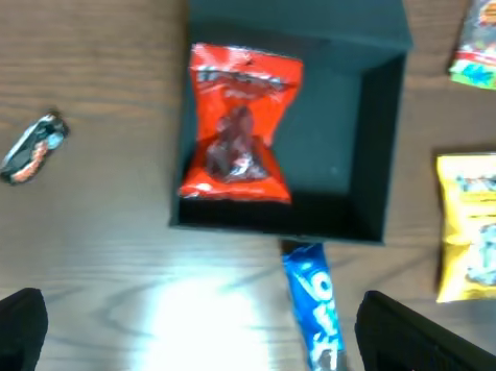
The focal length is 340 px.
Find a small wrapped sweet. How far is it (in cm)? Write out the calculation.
Position in the image: (33, 148)
Edge pixels: (5, 181), (60, 117)
Apparent size = √((60 - 5)² + (181 - 117)²) = 84 px
Real size ≈ 8.5 cm
Depth = focal length · real size / apparent size = 340 · 8.5 / 84 = 34.4 cm
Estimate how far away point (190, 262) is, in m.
0.38
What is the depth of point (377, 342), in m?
0.08
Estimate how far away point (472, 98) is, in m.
0.39
